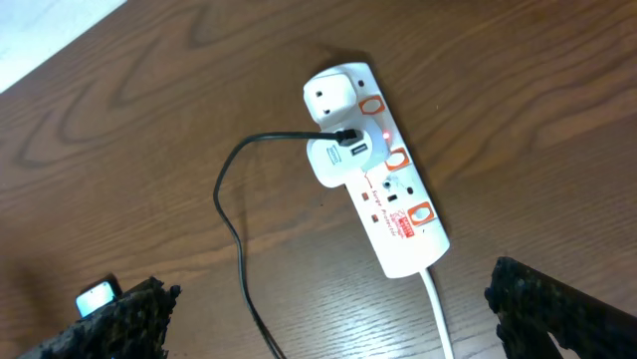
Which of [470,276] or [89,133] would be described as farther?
[89,133]

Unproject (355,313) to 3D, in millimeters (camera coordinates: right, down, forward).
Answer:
(42, 142, 338)

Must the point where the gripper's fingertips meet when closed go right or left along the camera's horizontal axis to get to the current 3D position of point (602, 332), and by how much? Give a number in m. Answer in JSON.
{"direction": "right", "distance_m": 0.053}

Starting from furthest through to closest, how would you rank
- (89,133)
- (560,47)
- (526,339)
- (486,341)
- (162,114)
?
1. (89,133)
2. (162,114)
3. (486,341)
4. (560,47)
5. (526,339)

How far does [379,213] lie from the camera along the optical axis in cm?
30.1

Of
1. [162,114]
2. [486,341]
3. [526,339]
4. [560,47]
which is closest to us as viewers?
[526,339]

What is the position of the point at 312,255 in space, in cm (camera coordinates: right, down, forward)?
(-0.4, 8.4, 34.8)

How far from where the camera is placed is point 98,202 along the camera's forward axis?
1.411 ft

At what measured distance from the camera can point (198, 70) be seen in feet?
1.24

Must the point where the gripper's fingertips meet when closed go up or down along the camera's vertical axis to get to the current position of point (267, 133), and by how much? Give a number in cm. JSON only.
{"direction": "up", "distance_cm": 8.0}

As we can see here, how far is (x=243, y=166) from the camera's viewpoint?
366 millimetres

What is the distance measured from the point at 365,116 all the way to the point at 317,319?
22.2 centimetres

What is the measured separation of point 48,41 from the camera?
16.38 inches

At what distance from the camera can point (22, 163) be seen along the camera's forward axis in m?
0.47

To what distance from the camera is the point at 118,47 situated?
1.338ft

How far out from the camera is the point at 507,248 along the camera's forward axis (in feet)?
0.97

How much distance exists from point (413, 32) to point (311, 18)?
0.11 meters

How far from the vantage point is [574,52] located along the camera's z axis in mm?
277

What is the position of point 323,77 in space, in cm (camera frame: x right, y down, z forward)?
(0.8, -9.5, 30.5)

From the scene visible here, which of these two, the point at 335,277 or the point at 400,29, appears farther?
the point at 335,277

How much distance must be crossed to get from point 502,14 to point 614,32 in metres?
0.09

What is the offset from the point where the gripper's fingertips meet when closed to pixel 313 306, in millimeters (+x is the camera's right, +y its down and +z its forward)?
(-3, 105, 256)

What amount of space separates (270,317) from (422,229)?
0.654ft

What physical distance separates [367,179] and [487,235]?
0.12 meters

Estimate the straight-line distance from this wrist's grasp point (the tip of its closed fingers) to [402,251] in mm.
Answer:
219

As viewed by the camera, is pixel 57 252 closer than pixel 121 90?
No

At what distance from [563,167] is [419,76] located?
0.15 meters
